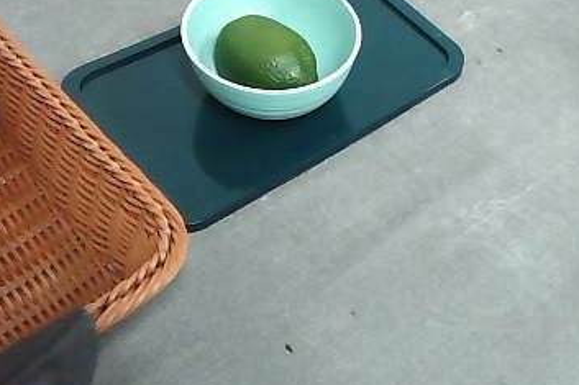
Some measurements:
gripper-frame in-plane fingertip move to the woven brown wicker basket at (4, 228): left: 22 centimeters and down: 13 centimeters
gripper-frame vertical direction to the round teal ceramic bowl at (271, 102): down
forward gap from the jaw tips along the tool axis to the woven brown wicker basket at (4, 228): 29 centimeters
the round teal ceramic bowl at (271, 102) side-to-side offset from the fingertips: left: 7 centimeters
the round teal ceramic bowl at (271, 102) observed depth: 48 centimeters
